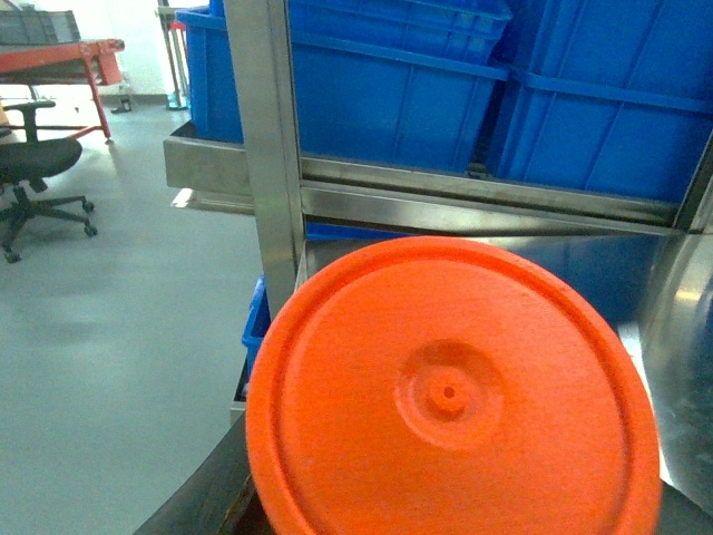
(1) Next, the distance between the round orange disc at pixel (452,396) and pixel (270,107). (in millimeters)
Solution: Estimated: 535 millimeters.
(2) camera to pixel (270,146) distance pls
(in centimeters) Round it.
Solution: About 56 centimeters.
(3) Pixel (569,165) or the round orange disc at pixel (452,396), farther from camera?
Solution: I'd go with pixel (569,165).
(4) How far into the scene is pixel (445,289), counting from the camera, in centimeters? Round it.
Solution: Pixel (445,289) sits about 7 centimeters away.
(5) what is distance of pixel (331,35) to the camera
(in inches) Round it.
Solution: The camera is 24 inches from pixel (331,35).
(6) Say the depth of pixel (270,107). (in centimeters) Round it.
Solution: About 54 centimeters.
